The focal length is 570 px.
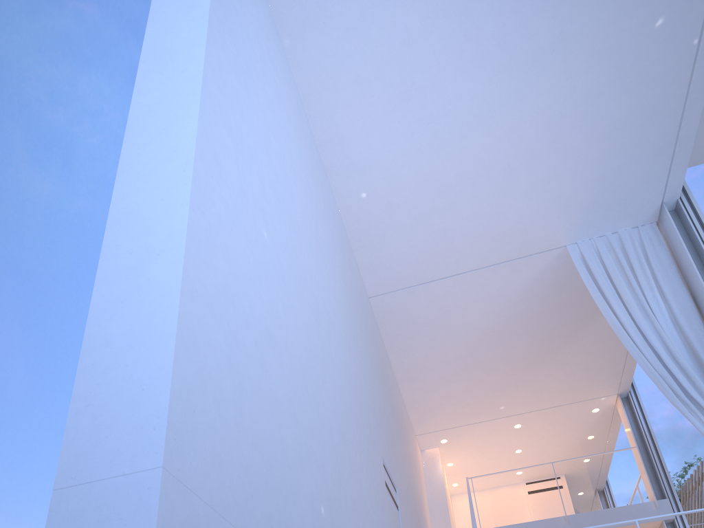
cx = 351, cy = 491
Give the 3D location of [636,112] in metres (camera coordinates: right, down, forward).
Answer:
(1.38, -1.83, 2.73)

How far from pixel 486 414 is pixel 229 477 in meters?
4.16

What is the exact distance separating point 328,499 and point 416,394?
9.99ft

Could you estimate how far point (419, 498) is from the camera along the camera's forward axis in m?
4.44

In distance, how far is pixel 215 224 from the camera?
123cm

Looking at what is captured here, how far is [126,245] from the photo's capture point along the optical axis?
1.11 meters

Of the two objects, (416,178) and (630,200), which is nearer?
(416,178)

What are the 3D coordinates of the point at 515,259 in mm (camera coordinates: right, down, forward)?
(1001, -1422, 3468)

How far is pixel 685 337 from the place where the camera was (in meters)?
2.94

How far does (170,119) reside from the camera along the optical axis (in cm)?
128

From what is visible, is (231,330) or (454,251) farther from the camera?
(454,251)

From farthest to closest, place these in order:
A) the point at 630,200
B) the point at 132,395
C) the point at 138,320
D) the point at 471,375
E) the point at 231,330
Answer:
the point at 471,375
the point at 630,200
the point at 231,330
the point at 138,320
the point at 132,395

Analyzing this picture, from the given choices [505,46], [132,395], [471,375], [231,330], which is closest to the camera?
[132,395]

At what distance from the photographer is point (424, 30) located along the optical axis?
7.79ft

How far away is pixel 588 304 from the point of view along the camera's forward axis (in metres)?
3.83

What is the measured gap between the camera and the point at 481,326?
3956 millimetres

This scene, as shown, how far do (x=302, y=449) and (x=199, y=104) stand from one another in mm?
834

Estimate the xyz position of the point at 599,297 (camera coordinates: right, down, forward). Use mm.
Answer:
(1380, -1081, 3149)

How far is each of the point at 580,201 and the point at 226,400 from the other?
2.90m

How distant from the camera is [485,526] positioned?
6011mm

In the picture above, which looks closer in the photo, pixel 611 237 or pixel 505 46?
pixel 505 46

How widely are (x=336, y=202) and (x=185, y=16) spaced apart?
1.62 meters

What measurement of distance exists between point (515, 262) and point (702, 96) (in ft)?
3.72
